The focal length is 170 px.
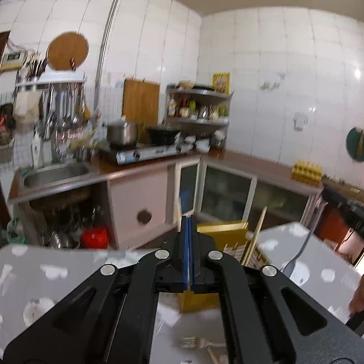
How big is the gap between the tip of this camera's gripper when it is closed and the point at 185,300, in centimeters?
20.9

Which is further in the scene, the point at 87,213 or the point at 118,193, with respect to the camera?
the point at 87,213

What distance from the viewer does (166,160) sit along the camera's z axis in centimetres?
130.7

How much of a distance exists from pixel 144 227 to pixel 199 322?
1.196 metres

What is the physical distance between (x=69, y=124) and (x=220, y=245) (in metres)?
1.300

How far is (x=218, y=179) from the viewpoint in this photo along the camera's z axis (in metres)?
1.554

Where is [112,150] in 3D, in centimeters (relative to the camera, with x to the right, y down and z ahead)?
(-48.4, -21.7, 112.9)

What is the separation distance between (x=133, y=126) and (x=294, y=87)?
160.0cm

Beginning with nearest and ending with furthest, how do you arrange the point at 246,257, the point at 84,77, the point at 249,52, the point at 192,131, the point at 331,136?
the point at 246,257, the point at 84,77, the point at 331,136, the point at 249,52, the point at 192,131

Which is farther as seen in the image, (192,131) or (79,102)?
(192,131)

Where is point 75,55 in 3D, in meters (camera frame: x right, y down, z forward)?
(-0.862, -0.994, 0.899)

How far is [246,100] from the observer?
170.0 centimetres

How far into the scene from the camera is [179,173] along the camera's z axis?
1444 millimetres

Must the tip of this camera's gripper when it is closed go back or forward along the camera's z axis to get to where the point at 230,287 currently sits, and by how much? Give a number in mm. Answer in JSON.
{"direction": "back", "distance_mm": 77}

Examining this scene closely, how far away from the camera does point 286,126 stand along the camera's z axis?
1481mm

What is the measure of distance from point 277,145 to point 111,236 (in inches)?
69.69

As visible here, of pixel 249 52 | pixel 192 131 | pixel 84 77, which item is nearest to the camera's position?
pixel 84 77

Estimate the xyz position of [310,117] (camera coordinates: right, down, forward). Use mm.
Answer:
(1267, -637, 1274)

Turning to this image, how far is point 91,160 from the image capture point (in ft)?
3.861

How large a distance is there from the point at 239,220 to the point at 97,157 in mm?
1336

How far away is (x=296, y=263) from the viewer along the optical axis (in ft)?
1.261

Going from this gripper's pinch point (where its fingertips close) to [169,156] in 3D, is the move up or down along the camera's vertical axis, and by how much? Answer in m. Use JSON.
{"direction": "up", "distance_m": 0.241}

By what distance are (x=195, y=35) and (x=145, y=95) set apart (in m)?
1.258

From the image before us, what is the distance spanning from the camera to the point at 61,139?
1072 millimetres

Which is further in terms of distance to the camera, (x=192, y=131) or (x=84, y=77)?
(x=192, y=131)

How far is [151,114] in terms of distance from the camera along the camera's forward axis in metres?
1.688

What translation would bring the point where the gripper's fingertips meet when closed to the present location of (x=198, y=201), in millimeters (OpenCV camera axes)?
(165, 163, 1597)
